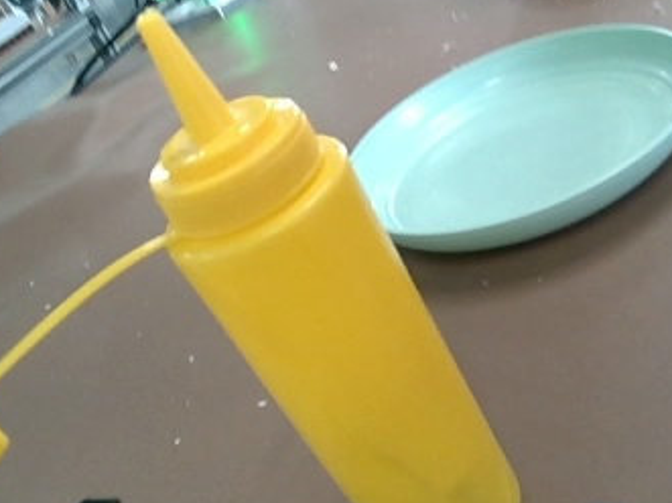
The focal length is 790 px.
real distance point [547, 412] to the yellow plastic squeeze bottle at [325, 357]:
11.8 cm.
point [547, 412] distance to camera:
27.0 cm.
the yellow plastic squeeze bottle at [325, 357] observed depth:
18.6 cm.
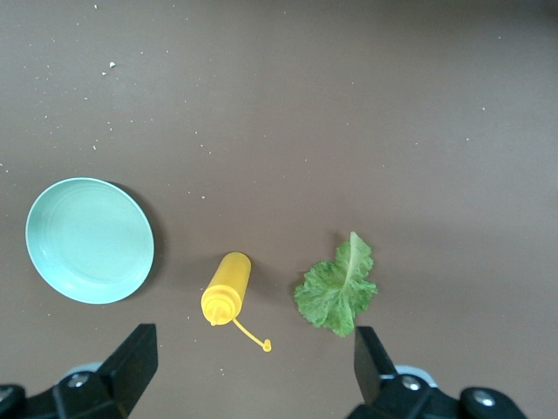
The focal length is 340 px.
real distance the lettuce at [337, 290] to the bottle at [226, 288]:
19.2 cm.
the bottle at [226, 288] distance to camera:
39.0 cm.
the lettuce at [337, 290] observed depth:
50.7 cm.
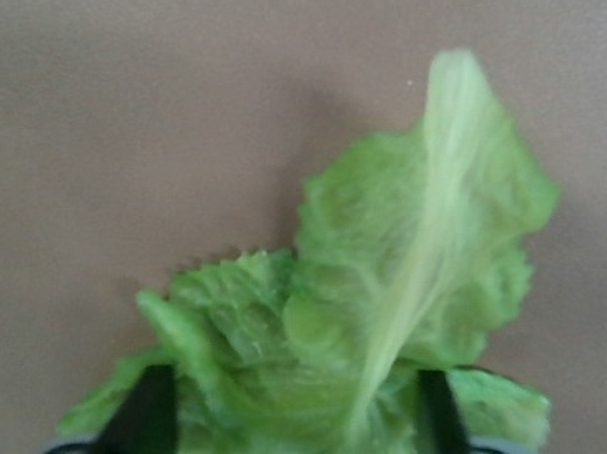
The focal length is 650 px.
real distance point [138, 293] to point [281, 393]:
4.3 cm.
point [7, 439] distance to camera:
17.5 cm.
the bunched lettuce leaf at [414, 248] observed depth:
13.2 cm.
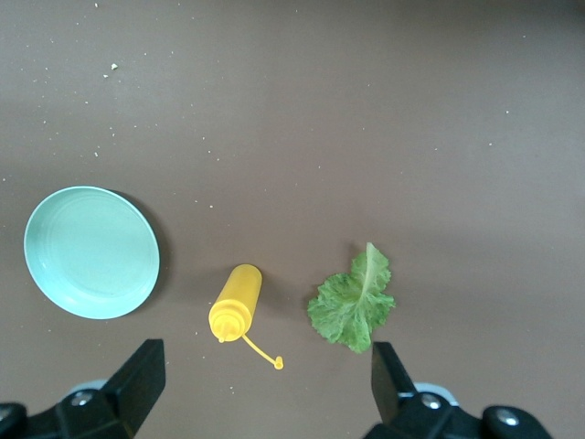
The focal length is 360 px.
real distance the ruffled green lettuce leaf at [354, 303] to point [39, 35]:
56.1 cm.
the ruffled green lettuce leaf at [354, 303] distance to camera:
50.3 cm.
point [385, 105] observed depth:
46.6 cm.
